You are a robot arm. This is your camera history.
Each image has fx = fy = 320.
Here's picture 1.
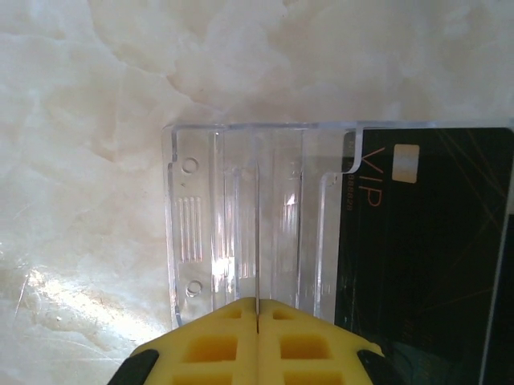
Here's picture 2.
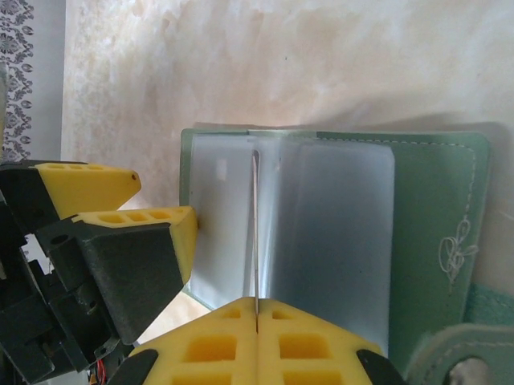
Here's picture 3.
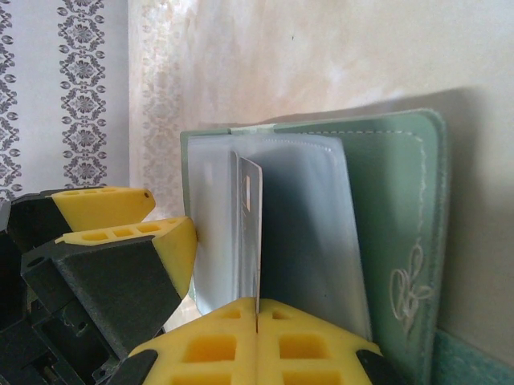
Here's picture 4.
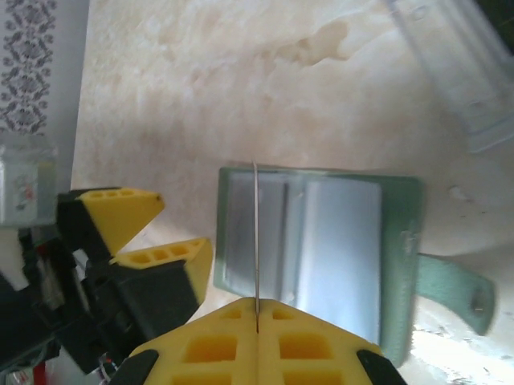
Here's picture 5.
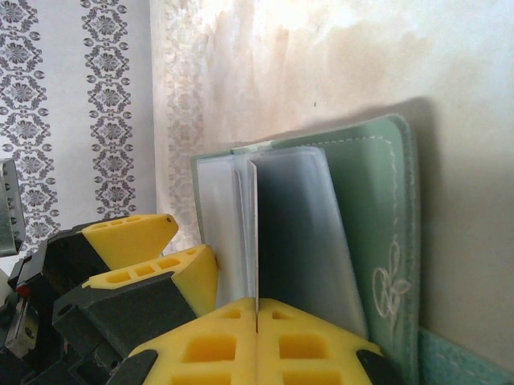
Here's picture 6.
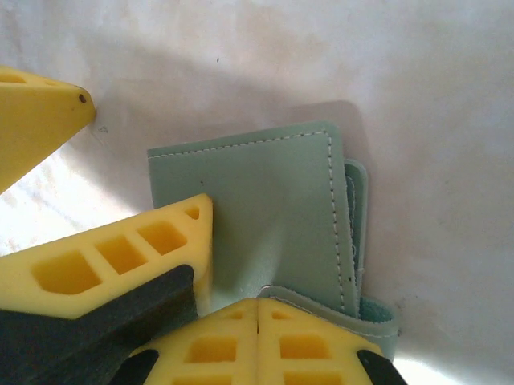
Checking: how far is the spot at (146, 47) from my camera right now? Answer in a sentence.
The photo places the spot at (146, 47) at a depth of 123 millimetres.
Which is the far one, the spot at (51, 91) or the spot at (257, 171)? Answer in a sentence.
Between the spot at (51, 91) and the spot at (257, 171), the more distant from the lens is the spot at (51, 91).
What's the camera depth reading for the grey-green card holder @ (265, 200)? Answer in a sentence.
From the lens, the grey-green card holder @ (265, 200) is about 94 millimetres away.
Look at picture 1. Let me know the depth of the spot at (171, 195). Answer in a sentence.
Looking through the camera, the spot at (171, 195) is about 149 millimetres away.
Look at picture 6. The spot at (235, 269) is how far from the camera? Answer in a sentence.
The spot at (235, 269) has a depth from the camera of 105 millimetres.
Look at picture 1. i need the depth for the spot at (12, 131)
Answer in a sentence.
In camera coordinates, the spot at (12, 131) has a depth of 130 millimetres.
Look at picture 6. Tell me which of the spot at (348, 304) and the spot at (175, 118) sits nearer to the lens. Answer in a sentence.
In the depth comparison of the spot at (348, 304) and the spot at (175, 118), the closer one is the spot at (348, 304).
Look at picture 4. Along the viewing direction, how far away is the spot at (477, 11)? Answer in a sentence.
The estimated depth of the spot at (477, 11) from the camera is 151 millimetres.
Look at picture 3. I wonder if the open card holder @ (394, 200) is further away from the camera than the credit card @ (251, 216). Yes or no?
No.
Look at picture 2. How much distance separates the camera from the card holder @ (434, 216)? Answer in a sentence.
The range from the camera to the card holder @ (434, 216) is 96 millimetres.
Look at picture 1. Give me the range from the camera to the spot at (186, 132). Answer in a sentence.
The camera sees the spot at (186, 132) at a depth of 145 millimetres.
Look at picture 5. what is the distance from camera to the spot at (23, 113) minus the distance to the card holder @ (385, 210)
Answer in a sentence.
Depth-wise, the spot at (23, 113) exceeds the card holder @ (385, 210) by 449 millimetres.
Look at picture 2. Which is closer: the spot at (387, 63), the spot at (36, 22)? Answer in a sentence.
The spot at (387, 63) and the spot at (36, 22) differ in depth, and the closer of them is the spot at (387, 63).
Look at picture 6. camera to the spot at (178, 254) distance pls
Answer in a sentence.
In camera coordinates, the spot at (178, 254) has a depth of 76 millimetres.
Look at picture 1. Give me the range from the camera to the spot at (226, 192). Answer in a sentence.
The spot at (226, 192) appears at a camera distance of 153 millimetres.
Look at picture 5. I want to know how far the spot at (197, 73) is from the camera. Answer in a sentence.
Looking through the camera, the spot at (197, 73) is about 224 millimetres away.
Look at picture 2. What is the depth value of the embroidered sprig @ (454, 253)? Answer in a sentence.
From where the picture was taken, the embroidered sprig @ (454, 253) is about 93 millimetres away.
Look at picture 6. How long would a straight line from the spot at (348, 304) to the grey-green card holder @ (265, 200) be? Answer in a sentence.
The distance from the spot at (348, 304) to the grey-green card holder @ (265, 200) is 37 millimetres.
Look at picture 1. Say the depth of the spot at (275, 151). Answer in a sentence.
The spot at (275, 151) has a depth from the camera of 154 millimetres.
